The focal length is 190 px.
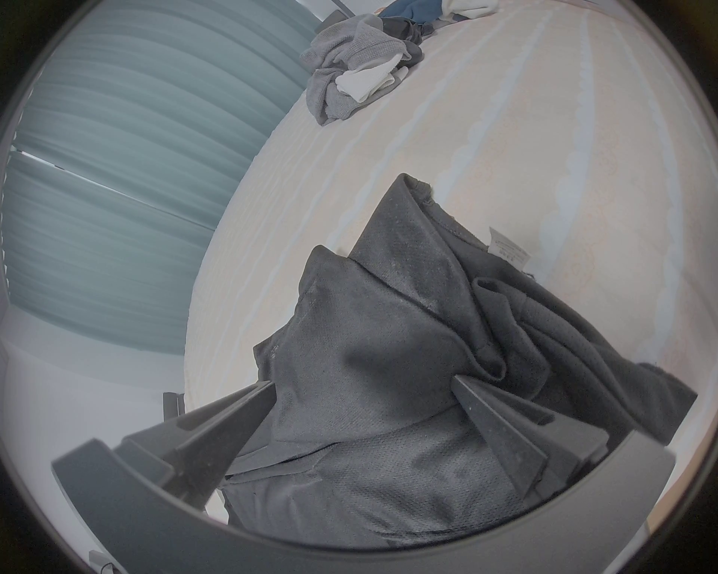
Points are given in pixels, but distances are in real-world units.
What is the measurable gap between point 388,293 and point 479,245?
0.06 metres

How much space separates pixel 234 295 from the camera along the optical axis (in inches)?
13.66

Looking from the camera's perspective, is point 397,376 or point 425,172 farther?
point 425,172

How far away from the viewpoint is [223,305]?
394mm

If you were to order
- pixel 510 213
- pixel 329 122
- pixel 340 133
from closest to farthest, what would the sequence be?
pixel 510 213 → pixel 340 133 → pixel 329 122

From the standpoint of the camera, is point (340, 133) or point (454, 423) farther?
point (340, 133)

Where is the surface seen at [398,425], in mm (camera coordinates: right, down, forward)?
(21, 72, 87)

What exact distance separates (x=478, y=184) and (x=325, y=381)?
0.17 metres

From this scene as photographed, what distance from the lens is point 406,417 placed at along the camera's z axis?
0.09 meters

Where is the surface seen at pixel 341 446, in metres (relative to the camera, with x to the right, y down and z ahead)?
(-0.011, 0.107, 0.108)

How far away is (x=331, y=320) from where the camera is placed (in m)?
0.14

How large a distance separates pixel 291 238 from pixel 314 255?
0.09 m

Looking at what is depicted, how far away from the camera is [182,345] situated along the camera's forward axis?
1587 millimetres

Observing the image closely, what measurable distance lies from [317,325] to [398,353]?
6.9cm

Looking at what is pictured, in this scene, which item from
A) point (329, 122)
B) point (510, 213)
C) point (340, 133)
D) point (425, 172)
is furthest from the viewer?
point (329, 122)

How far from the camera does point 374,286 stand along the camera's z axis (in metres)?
0.13

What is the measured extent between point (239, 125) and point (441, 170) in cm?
148.5

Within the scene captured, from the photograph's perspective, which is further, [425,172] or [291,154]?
[291,154]

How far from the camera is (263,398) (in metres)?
0.08

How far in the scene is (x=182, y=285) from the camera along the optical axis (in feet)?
4.28

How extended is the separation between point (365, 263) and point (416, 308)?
0.176 ft

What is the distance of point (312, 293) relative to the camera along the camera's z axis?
15.6 cm

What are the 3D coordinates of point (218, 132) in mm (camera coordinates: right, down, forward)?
(-892, -989, 855)
